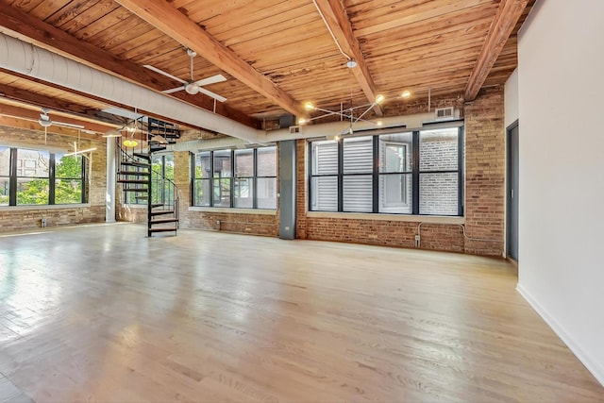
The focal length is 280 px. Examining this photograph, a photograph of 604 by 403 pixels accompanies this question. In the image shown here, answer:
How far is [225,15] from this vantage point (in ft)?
9.95

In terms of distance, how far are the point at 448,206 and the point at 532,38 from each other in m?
3.47

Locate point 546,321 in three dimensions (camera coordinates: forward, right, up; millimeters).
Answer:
(2555, 2274, -1113)

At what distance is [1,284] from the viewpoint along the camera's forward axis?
360 cm

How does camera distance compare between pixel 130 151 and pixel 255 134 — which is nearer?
pixel 255 134

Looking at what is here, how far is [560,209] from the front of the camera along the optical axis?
2436 millimetres

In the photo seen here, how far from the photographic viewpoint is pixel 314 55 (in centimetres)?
394

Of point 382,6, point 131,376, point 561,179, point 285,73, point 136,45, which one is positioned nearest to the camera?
point 131,376

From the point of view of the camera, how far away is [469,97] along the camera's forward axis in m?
5.24

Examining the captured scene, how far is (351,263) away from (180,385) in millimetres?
3383

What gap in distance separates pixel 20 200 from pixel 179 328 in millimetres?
10022

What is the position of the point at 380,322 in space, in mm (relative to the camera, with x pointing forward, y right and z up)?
(2576, 738, -1131)

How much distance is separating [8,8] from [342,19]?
11.8 feet

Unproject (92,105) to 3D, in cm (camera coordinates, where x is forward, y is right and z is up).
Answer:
(646, -491, 226)

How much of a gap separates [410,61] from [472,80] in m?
1.24

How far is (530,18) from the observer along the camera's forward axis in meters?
3.05

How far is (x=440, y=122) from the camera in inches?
223

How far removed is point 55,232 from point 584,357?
35.9 feet

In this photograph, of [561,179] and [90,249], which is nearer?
[561,179]

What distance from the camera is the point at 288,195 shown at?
722cm

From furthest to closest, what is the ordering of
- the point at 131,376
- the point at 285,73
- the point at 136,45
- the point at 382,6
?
the point at 285,73, the point at 136,45, the point at 382,6, the point at 131,376

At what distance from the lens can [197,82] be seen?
4.00m
